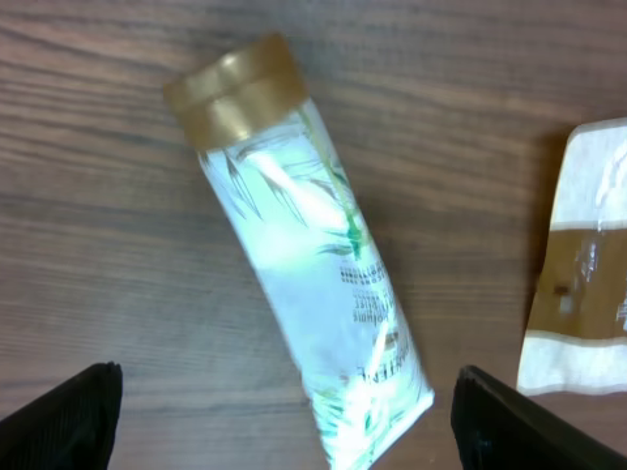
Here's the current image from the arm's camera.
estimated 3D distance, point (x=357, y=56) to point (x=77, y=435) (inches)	6.6
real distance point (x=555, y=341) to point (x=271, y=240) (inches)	6.6
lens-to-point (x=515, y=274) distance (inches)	9.0
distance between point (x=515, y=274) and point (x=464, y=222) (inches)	1.7
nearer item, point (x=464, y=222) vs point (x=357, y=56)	point (x=357, y=56)
